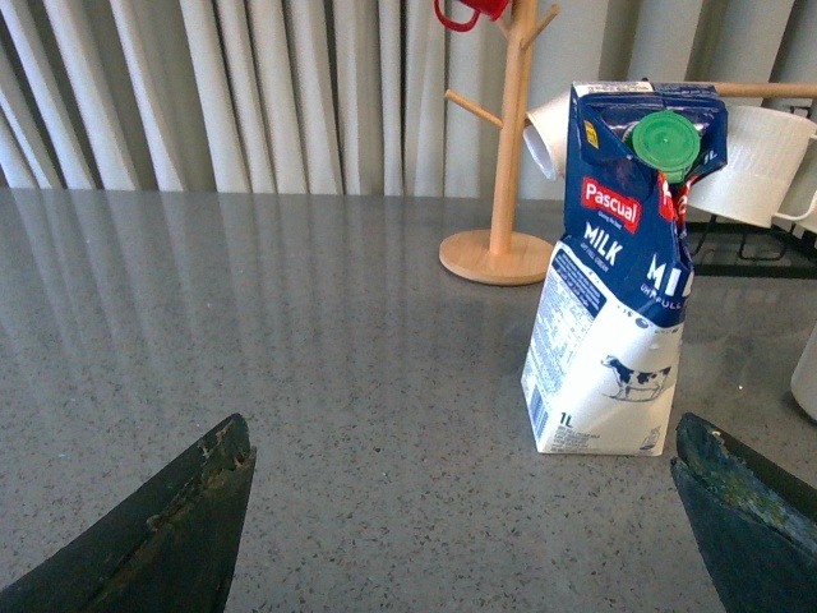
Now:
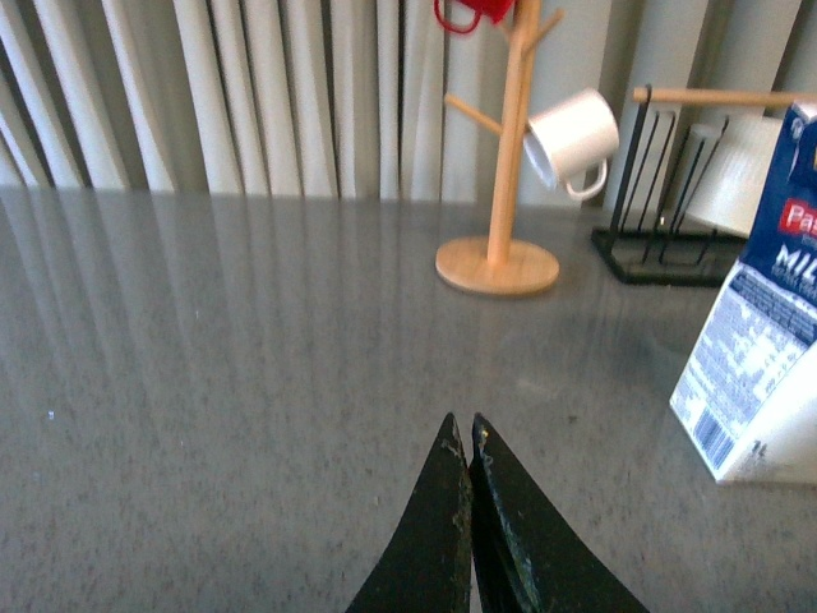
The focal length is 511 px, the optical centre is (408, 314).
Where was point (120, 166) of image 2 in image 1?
[130, 167]
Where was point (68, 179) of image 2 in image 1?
[79, 179]
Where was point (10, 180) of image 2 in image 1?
[23, 181]
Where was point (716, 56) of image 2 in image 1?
[714, 49]
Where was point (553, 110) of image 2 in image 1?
[552, 103]
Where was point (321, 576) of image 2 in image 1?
[333, 545]
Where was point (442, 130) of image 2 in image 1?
[444, 126]
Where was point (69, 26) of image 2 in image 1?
[79, 30]
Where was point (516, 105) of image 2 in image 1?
[515, 99]
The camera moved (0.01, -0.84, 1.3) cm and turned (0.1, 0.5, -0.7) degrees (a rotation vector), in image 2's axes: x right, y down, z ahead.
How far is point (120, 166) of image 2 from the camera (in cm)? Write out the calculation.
In image 1: (130, 167)
Lens distortion: small
Without the rotation = (130, 167) rotated by (-0.1, -0.5, 0.7) degrees = (126, 164)
Shift in x = 126 − 120 = 6 px, too small to triangulate
Depth by eye ≈ 74.2 cm
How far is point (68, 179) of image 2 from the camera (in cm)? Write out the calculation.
In image 1: (79, 179)
Lens distortion: small
Without the rotation = (79, 179) rotated by (-0.1, -0.5, 0.7) degrees = (74, 175)
Shift in x = 74 − 68 = 6 px, too small to triangulate
Depth by eye ≈ 74.7 cm
